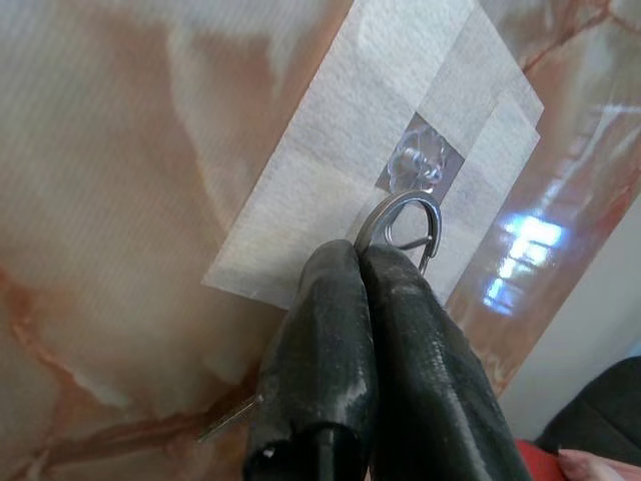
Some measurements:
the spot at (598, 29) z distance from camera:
160 millimeters
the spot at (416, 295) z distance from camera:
68 millimeters
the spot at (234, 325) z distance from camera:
115 millimeters
